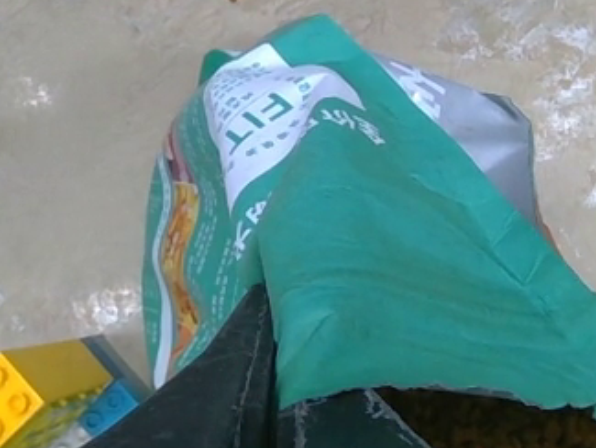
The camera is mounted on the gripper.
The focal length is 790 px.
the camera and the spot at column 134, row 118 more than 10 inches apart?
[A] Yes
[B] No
A
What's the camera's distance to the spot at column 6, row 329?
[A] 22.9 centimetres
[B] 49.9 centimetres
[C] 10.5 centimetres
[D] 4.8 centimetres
B
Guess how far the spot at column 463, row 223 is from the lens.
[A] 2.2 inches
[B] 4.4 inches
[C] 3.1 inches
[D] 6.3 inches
D
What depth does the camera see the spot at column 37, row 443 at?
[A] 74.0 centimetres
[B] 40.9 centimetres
B
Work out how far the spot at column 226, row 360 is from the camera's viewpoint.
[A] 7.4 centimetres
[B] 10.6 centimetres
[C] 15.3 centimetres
B
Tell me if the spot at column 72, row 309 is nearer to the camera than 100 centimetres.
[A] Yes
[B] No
A
